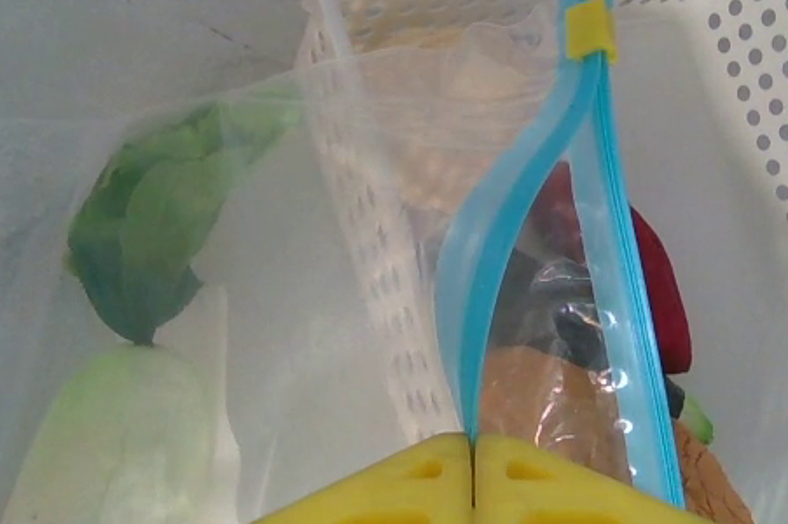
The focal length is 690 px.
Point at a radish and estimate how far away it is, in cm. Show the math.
Pixel: (114, 477)
Edges: (35, 438), (234, 519)
Span in the image = √((234 − 35)² + (519 − 438)²) = 215 px
Physical span ≈ 7.1 cm
Distance = focal length × physical span / span in the image = 690 × 7.1 / 215 = 22.8 cm
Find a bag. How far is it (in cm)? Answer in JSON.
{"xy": [324, 233], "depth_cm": 28.0}
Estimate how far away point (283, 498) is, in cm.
25.1
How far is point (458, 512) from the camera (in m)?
0.07
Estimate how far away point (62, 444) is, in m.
0.23
